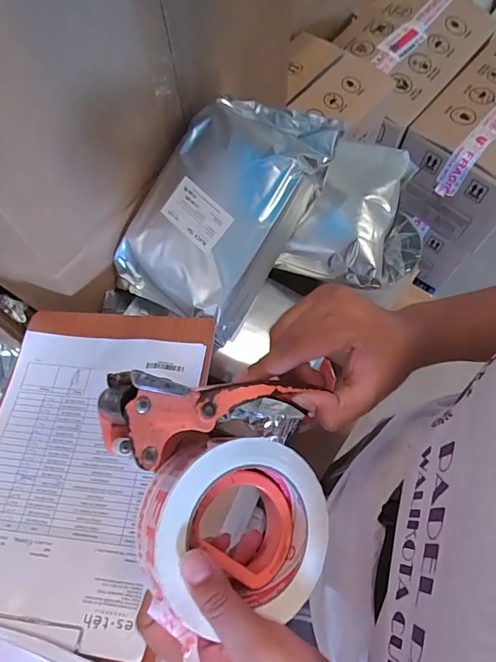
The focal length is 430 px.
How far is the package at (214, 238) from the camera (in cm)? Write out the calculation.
Edges: (288, 109), (170, 313)
True size: about 28.5 cm
Size in pixels = sqrt((288 - 170)^2 + (313 - 109)^2) = 236 px
Depth = focal length * true size / size in pixels = 430 * 28.5 / 236 = 51.9 cm
